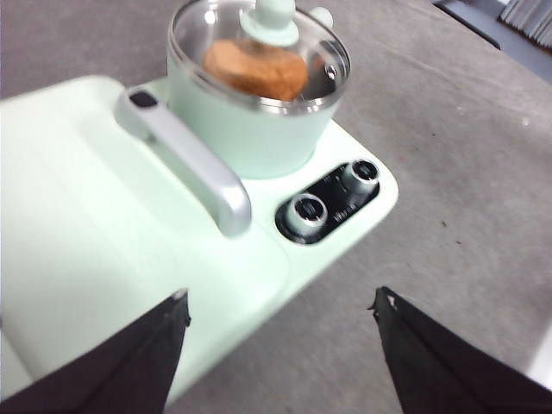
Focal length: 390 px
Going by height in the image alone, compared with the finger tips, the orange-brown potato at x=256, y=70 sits higher.
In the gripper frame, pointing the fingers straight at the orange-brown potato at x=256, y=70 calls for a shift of 2.3 cm left and 6.3 cm up.
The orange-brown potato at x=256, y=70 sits 25.4 cm from the gripper's fingertips.
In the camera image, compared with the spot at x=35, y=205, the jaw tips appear lower.
